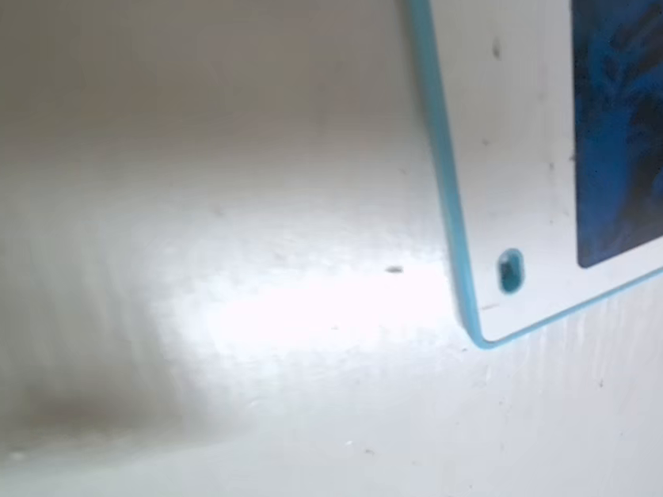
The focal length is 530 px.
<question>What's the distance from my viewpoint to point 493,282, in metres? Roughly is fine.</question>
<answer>0.12 m</answer>
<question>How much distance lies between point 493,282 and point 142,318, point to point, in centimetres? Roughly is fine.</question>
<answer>7 cm</answer>
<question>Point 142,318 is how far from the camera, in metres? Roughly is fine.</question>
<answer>0.11 m</answer>
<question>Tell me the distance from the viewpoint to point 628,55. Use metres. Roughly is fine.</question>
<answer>0.10 m</answer>
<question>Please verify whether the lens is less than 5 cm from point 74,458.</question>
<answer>No</answer>
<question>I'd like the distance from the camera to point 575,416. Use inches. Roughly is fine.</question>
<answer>6 in</answer>
